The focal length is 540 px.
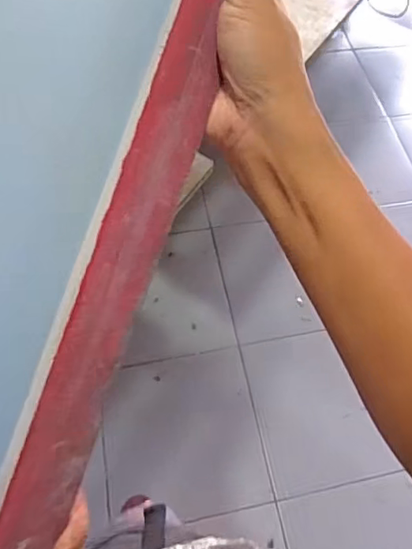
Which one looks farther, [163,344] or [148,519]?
[163,344]

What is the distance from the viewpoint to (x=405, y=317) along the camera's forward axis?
0.902 ft

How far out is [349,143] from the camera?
78.37 inches

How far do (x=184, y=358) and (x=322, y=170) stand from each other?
1.312 metres

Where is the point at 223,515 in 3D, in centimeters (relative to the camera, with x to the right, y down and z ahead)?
(4.4, 56.1, 135.7)

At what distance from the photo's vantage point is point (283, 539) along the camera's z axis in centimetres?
136.5

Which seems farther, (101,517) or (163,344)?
(163,344)

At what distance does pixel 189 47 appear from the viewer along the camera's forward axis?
266 millimetres

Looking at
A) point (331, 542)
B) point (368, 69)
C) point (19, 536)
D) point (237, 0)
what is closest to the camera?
point (237, 0)

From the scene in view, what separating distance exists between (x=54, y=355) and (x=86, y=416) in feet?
0.145

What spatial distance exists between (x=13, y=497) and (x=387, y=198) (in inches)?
75.48

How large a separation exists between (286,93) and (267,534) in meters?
1.313

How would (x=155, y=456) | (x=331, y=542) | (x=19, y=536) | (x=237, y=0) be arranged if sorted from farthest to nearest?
(x=155, y=456) → (x=331, y=542) → (x=19, y=536) → (x=237, y=0)

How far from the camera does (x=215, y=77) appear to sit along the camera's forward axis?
0.912 ft

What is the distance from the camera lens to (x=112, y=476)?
1437 mm

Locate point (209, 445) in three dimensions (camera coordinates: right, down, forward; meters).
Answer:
(0.011, 0.444, 1.493)

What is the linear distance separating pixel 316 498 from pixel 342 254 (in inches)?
49.12

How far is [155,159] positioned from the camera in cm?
27.4

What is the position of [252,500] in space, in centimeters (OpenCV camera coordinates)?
(11.7, 55.2, 141.8)

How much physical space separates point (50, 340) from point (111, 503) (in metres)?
1.259

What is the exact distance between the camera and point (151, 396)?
1521 millimetres

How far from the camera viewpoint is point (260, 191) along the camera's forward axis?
291 mm

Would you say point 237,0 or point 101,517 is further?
point 101,517
